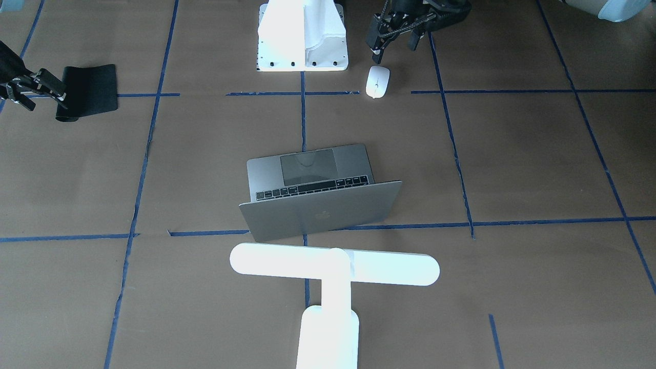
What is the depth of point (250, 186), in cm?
87.3
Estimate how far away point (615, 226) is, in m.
0.879
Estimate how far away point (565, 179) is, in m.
0.924
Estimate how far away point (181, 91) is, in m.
0.979
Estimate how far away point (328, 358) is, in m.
0.413
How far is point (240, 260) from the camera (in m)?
0.461
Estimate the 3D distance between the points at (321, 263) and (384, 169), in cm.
49.3
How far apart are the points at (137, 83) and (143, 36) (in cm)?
18.4
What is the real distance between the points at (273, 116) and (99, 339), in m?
0.642
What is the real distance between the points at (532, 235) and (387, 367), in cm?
46.4
